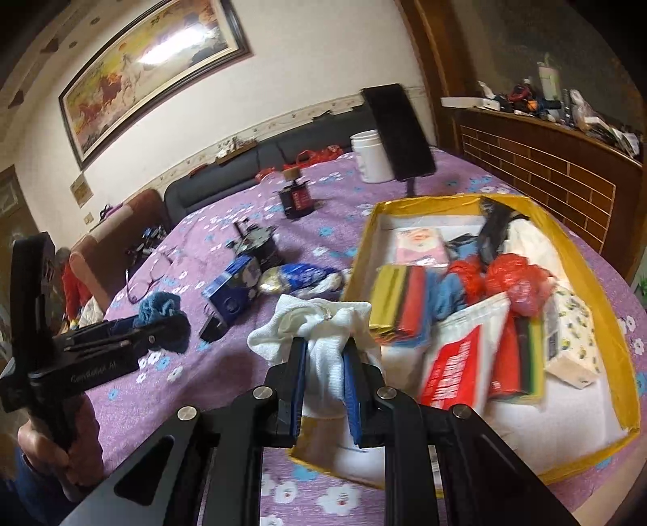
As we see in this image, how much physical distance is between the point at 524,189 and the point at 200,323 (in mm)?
1179

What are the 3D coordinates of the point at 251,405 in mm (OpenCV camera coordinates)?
(-21, 39, 68)

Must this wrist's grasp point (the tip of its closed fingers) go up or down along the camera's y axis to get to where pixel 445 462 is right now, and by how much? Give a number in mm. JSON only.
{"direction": "down", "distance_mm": 18}

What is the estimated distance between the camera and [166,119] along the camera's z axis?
136.3cm

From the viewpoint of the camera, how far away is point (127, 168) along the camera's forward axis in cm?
152.1

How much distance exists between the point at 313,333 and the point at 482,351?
0.102 metres

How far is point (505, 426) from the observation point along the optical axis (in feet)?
0.354

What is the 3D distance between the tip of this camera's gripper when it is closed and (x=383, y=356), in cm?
6.4

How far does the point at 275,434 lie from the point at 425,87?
6.300 ft

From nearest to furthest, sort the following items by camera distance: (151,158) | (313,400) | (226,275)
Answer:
1. (313,400)
2. (226,275)
3. (151,158)

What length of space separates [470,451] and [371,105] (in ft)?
1.319

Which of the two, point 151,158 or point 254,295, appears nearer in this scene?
point 254,295

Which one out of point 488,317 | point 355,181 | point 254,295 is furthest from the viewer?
point 355,181

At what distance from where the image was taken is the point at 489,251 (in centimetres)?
19.9

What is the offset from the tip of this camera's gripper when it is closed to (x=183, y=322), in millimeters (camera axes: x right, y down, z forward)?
(-112, -1, 51)

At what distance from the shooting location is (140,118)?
1289mm

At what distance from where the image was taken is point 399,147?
317 millimetres

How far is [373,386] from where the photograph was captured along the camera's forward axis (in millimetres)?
80

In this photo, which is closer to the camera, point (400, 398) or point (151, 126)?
point (400, 398)

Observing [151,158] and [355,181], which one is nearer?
[355,181]

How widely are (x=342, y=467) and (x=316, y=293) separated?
170 millimetres

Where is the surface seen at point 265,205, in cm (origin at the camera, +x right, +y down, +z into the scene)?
(-13.5, -18.5, 59.0)

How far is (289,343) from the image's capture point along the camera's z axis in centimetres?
11.7

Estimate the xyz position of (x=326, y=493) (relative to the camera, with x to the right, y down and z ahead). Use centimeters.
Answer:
(0.5, 13.9, 11.7)

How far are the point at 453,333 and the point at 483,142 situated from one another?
125.5 centimetres

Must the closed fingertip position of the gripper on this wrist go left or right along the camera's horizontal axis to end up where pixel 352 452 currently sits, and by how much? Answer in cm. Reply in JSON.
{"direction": "right", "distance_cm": 2.1}

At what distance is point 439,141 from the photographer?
1.437 metres
